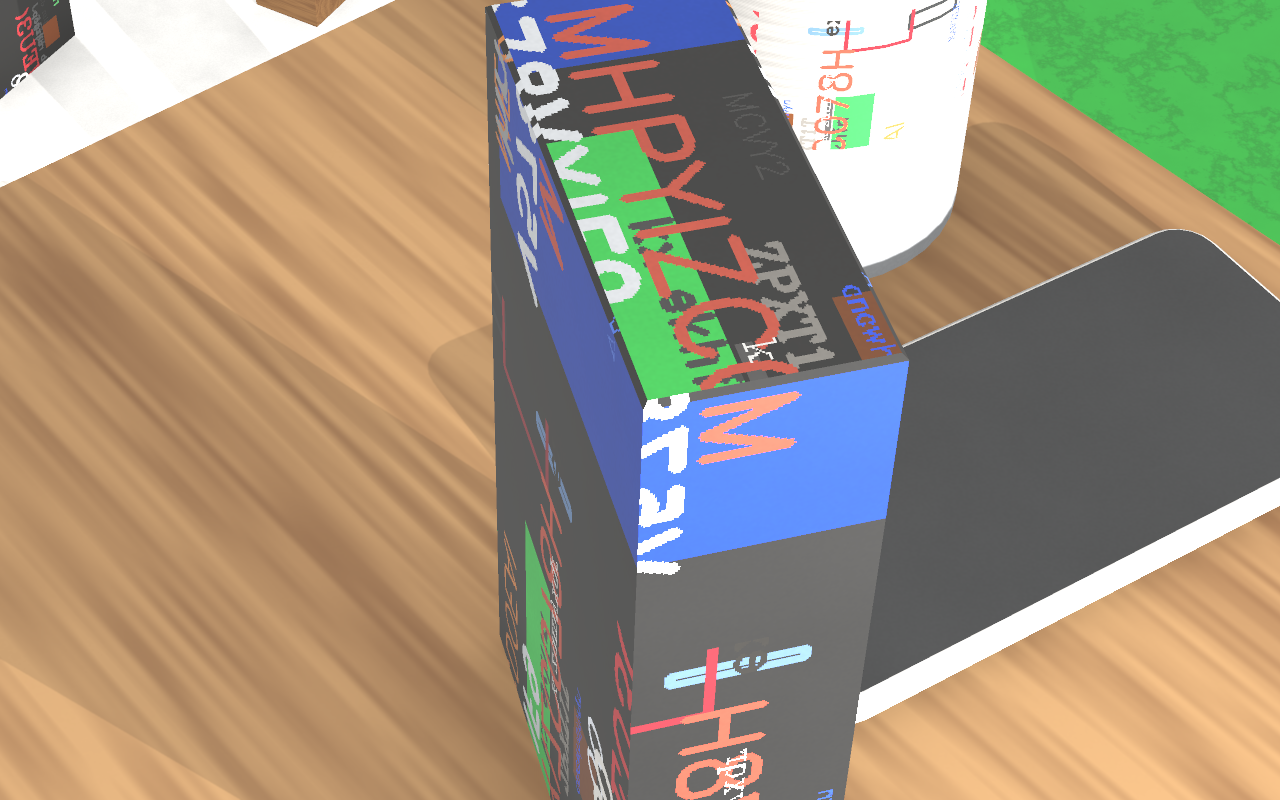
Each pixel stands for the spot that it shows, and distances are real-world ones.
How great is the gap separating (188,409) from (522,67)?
18.5 cm

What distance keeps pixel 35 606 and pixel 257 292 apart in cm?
9.5

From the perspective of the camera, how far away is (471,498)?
1.655 feet

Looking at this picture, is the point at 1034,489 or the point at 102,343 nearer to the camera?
the point at 1034,489

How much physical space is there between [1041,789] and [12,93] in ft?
2.76

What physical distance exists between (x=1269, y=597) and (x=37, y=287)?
27.0 centimetres

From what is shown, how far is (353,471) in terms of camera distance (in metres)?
0.51

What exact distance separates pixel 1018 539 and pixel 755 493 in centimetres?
16.9

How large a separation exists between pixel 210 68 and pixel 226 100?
2.045ft

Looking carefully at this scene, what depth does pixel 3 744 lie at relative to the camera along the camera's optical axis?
0.46 m

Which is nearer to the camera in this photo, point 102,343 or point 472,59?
point 102,343

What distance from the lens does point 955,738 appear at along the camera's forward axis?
0.47 m

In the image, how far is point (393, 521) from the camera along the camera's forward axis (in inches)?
19.67

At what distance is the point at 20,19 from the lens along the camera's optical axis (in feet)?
3.83

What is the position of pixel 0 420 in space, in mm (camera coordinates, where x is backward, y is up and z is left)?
(-516, -4, 133)

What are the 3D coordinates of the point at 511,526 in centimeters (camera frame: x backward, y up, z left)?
(-43.9, -2.2, 2.3)

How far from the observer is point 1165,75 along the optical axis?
2425 millimetres

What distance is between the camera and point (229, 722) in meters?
0.46

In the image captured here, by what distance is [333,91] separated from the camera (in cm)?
59.3

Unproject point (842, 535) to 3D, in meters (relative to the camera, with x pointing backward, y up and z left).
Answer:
(-0.344, -0.019, -0.028)

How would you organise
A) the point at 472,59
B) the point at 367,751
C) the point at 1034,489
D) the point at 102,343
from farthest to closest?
the point at 472,59 → the point at 102,343 → the point at 1034,489 → the point at 367,751

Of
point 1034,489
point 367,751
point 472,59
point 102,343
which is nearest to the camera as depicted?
point 367,751

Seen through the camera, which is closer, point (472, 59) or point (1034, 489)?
point (1034, 489)
